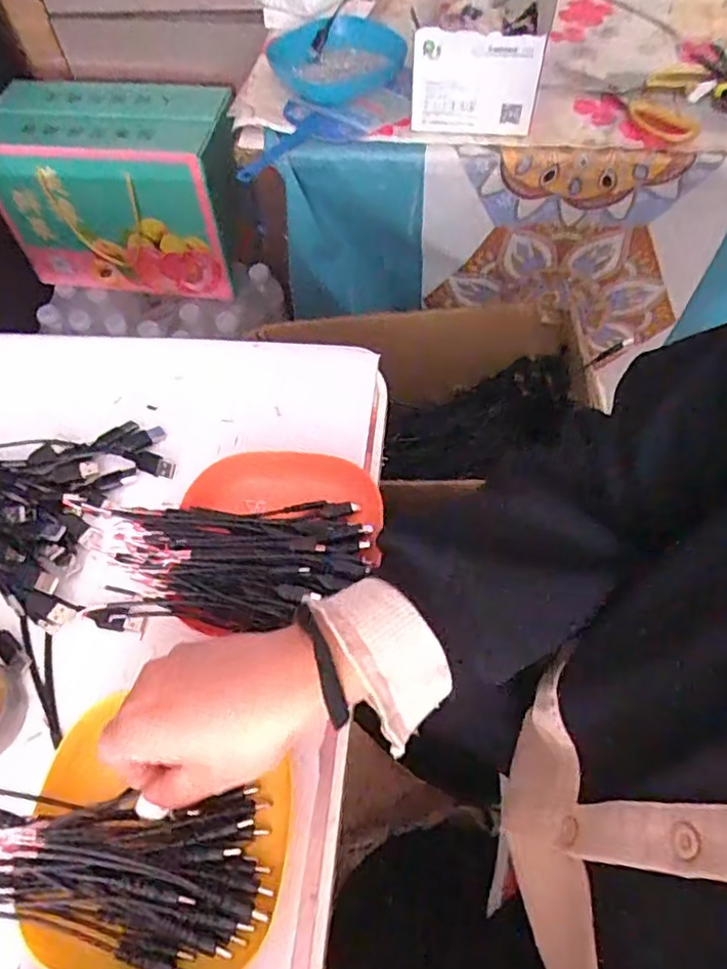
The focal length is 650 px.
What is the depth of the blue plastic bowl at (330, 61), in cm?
70.9
